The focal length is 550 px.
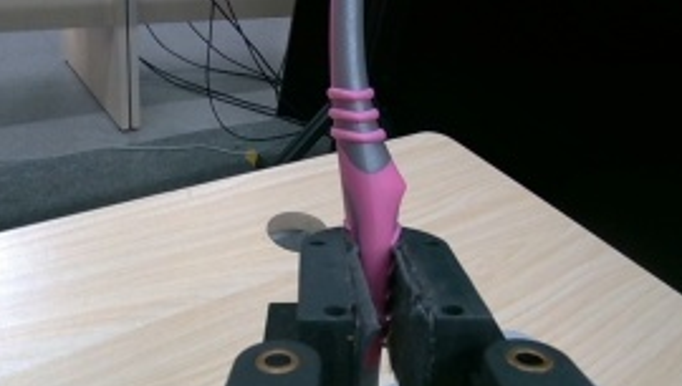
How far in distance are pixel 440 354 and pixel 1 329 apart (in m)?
0.31

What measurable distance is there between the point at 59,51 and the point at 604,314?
6.617 ft

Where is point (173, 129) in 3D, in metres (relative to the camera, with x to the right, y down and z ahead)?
(-0.506, -0.188, 1.653)

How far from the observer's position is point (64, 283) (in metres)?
0.33

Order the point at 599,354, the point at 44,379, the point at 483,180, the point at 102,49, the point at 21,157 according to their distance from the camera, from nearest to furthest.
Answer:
1. the point at 44,379
2. the point at 599,354
3. the point at 483,180
4. the point at 21,157
5. the point at 102,49

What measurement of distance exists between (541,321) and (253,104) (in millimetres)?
1580

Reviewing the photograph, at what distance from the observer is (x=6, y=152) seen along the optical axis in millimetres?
1417

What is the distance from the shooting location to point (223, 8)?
161.9 centimetres

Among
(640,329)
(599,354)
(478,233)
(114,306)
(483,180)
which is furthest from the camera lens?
(483,180)

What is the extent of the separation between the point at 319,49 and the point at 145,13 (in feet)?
1.57

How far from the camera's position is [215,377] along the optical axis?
0.30m

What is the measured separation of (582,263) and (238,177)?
301 mm

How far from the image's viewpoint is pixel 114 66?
1.55 m

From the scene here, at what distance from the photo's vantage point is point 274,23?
2.11 metres

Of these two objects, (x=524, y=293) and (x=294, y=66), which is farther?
(x=294, y=66)

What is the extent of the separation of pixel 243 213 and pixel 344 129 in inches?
13.72

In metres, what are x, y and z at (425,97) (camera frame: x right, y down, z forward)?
(0.186, -0.211, 1.240)

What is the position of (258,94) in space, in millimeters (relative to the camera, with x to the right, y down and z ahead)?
(-288, -341, 1941)

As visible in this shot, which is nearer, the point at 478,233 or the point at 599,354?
the point at 599,354

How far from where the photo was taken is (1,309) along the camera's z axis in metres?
0.31

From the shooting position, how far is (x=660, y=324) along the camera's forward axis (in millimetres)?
421

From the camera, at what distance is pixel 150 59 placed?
1.95m

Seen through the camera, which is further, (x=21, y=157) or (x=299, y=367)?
(x=21, y=157)
